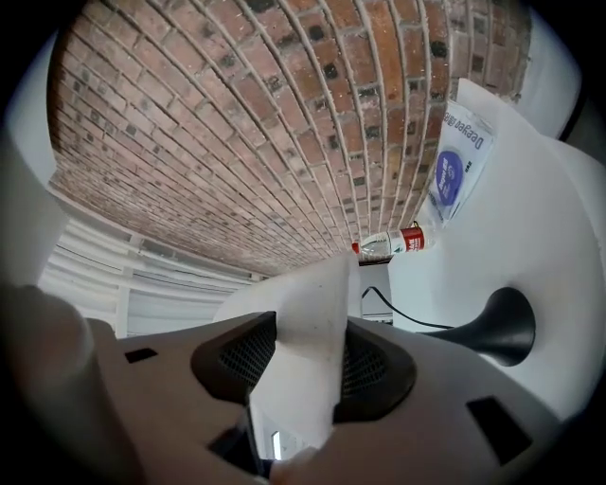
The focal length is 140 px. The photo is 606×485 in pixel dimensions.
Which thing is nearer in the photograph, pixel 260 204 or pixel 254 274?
pixel 260 204

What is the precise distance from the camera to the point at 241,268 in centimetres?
185.1

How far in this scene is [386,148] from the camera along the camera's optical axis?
332mm

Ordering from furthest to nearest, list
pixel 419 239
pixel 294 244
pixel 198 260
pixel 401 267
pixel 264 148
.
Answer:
1. pixel 198 260
2. pixel 294 244
3. pixel 401 267
4. pixel 264 148
5. pixel 419 239

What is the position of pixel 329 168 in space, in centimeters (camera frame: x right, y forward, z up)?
(7.6, 41.8, 23.7)

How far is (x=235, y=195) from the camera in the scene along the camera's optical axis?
0.529 metres

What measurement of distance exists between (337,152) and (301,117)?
0.141m

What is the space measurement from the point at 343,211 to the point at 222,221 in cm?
62.4

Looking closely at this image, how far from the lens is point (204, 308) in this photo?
1562mm

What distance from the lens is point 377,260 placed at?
1.369 m

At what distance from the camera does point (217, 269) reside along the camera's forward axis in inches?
59.33

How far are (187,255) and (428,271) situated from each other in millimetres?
1797

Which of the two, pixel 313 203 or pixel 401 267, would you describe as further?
pixel 401 267

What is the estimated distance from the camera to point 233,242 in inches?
39.25

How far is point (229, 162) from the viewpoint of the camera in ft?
1.251

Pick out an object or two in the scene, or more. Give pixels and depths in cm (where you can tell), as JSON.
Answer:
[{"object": "clear plastic bottle", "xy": [392, 244]}, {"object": "rough brick wall", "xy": [237, 122], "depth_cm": 27.1}]

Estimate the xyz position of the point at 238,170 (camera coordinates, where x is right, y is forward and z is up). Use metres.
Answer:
(-0.220, 0.418, 0.238)

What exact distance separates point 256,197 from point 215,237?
22.54 inches
